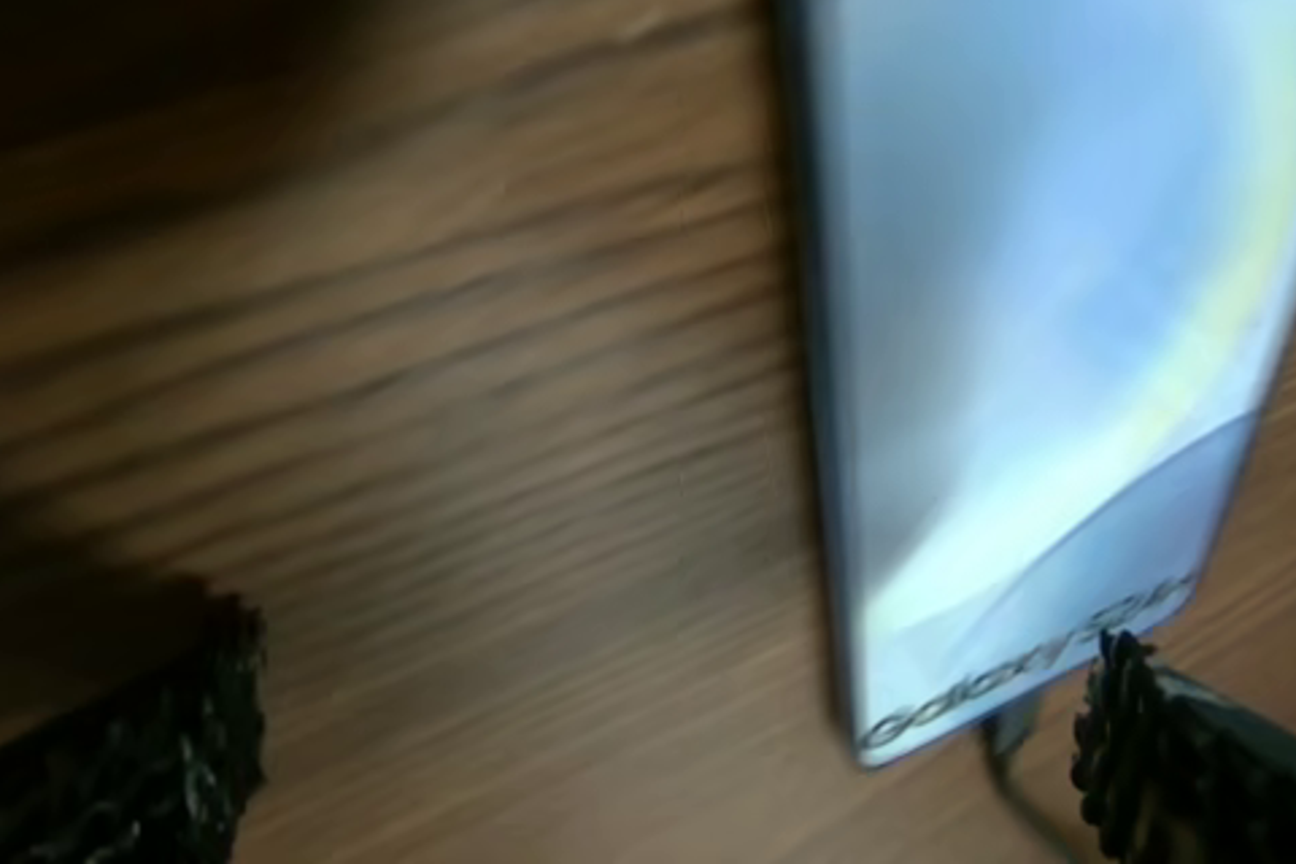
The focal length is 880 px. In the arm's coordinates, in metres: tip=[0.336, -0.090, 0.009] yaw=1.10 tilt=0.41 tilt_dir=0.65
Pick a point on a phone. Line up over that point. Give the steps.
Phone: pixel (1089, 63)
Going straight down, the gripper lands at: (609, 547)
Error right in the picture ~ 0.052 m
Error up in the picture ~ 0.057 m
Picture right, in the arm's axes = (cos(yaw), sin(yaw)) = (cos(1.10), sin(1.10)) = (0.454, 0.891)
Picture up, in the arm's axes = (-sin(yaw), cos(yaw)) = (-0.891, 0.454)
Move = error right * picture right + error up * picture up = 0.052 * (0.454, 0.891) + 0.057 * (-0.891, 0.454) = (-0.027, 0.072) m
Goal = tip + move = (0.336, -0.090) + (-0.027, 0.072) = (0.309, -0.018) m
Distance to move = sqrt((-0.027)**2 + 0.072**2) = 0.077 m
Lined up already (within 0.02 m)? 0.077 >= 0.02, so no
